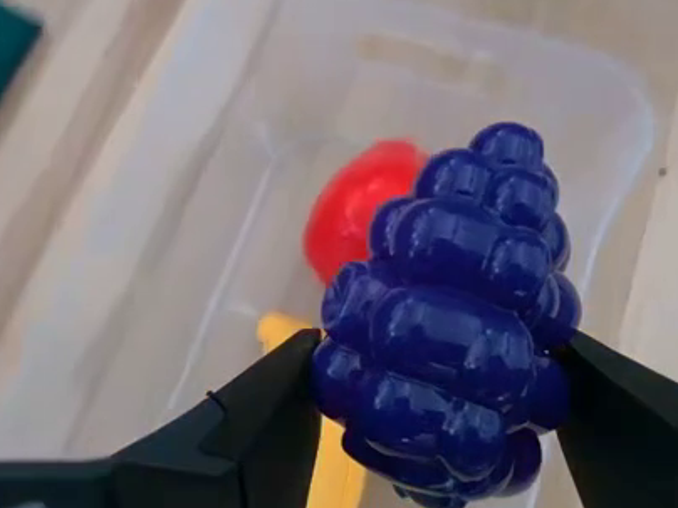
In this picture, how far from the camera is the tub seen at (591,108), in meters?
Approximately 0.237 m
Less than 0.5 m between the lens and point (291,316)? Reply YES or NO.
YES
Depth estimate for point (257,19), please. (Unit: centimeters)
Approximately 26.5 cm
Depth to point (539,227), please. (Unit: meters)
Approximately 0.091 m
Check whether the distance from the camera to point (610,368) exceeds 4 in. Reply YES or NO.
NO
